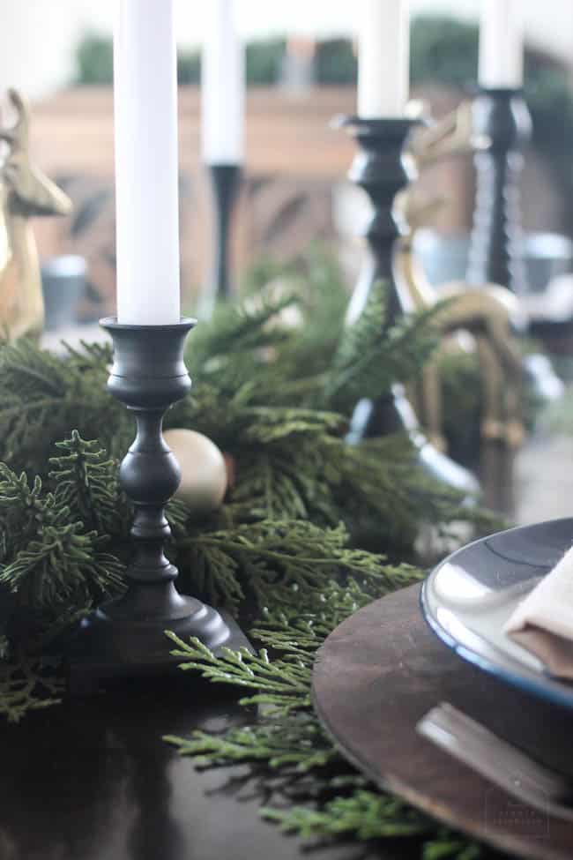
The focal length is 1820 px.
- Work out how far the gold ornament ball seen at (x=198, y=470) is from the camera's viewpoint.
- Measured from the camera, the gold ornament ball seen at (x=198, y=470) is 699 mm away.
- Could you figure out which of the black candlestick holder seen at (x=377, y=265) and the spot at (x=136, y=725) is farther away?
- For the black candlestick holder seen at (x=377, y=265) versus the spot at (x=136, y=725), the deeper object is the black candlestick holder seen at (x=377, y=265).
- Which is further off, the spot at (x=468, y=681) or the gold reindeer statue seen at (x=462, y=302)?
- Of the spot at (x=468, y=681) and the gold reindeer statue seen at (x=462, y=302), the one farther from the camera is the gold reindeer statue seen at (x=462, y=302).
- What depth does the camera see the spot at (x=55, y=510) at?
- The depth of the spot at (x=55, y=510) is 636 mm.
